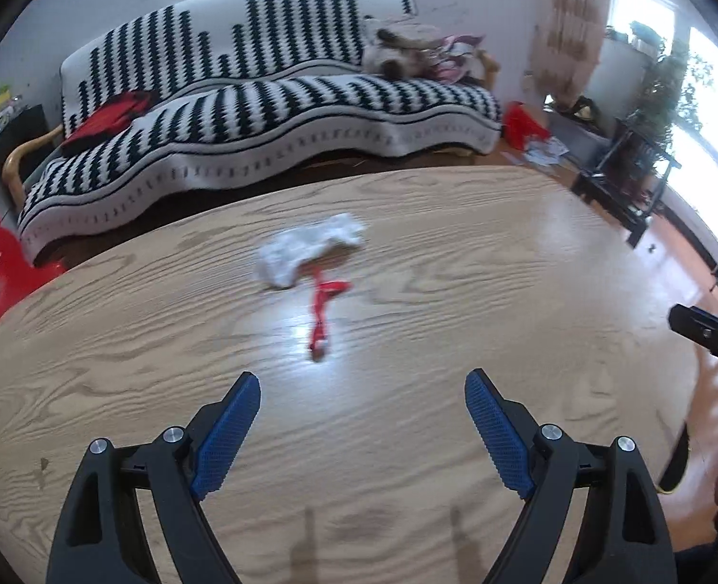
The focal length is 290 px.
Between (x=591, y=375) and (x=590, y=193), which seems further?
(x=590, y=193)

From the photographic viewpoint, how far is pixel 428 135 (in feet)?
2.54

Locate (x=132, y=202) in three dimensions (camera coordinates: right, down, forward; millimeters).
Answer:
(-569, -227, 552)

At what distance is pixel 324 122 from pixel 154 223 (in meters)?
0.51

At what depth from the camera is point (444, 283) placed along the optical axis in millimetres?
277

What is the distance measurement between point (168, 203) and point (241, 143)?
237 millimetres

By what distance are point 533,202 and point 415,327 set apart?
0.32 m

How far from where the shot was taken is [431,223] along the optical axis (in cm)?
33.6

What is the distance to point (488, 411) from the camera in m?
0.09

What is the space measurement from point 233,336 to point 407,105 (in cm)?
76.3

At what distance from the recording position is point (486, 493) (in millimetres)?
156

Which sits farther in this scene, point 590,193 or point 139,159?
point 590,193

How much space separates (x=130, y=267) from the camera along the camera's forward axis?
27.6 cm

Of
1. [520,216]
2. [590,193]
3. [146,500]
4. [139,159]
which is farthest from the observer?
[590,193]

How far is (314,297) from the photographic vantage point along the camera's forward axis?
25.8 centimetres

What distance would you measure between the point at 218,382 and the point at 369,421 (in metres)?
0.12

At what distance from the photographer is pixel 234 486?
155mm

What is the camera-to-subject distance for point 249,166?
0.64m

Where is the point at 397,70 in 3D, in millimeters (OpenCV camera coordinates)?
(116, -677, 711)

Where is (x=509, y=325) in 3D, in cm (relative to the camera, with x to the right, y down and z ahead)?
(14.0, 3.1, 24.8)

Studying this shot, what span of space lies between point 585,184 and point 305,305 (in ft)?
4.72

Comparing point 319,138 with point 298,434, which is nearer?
point 298,434

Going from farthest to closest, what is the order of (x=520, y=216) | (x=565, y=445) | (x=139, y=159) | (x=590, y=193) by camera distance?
(x=590, y=193), (x=139, y=159), (x=520, y=216), (x=565, y=445)
